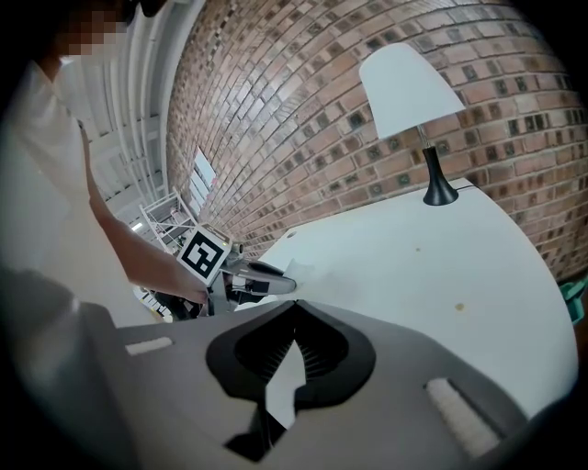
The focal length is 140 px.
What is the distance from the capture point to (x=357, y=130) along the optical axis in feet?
1.196

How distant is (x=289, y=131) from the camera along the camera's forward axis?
48.2 centimetres

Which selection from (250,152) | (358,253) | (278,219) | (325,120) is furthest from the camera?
(278,219)

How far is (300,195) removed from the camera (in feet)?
2.113

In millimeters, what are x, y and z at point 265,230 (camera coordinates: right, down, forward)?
(-214, -25, 981)

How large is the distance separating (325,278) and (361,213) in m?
0.292

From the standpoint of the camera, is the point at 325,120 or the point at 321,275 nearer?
the point at 321,275

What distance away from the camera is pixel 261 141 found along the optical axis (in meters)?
0.576

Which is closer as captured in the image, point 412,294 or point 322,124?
point 412,294

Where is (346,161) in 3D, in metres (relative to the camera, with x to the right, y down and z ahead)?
(0.183, -0.263, 0.444)

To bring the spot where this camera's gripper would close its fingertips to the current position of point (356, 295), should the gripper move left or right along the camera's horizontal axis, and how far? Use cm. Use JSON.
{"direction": "right", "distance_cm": 10.7}

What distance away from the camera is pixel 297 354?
167mm

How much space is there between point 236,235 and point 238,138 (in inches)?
36.42

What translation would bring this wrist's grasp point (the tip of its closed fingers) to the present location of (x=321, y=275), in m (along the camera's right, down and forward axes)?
(0.064, 0.041, 0.195)

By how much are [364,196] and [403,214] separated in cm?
19.7

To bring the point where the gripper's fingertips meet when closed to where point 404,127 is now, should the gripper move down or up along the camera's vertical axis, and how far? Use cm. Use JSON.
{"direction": "up", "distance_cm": 25.2}

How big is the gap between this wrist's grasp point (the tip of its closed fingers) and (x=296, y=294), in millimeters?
200

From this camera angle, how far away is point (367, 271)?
23.6 centimetres

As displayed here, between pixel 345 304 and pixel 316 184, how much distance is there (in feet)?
1.602

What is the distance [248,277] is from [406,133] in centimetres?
55.1

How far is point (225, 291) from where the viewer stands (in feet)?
0.607

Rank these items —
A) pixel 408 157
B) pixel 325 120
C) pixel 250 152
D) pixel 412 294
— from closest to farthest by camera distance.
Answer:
pixel 412 294, pixel 408 157, pixel 325 120, pixel 250 152

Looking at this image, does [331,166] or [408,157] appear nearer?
[408,157]

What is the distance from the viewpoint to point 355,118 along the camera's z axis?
345 mm

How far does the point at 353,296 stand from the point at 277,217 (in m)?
0.687

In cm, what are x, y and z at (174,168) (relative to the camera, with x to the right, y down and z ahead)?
(-163.4, -88.7, 139.6)

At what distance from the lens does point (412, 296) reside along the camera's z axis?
0.478 feet
